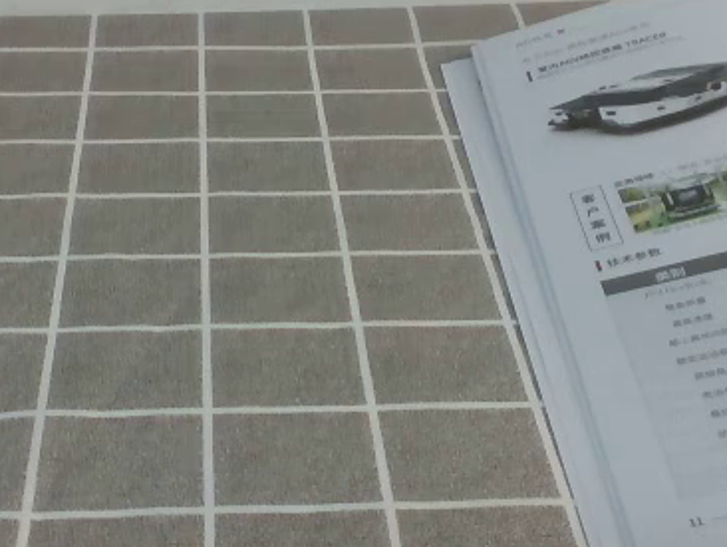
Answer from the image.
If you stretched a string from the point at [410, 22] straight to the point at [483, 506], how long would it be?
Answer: 12.1 in
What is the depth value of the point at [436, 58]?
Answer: 22.0 in
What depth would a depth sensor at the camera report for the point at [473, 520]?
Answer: 13.4 in
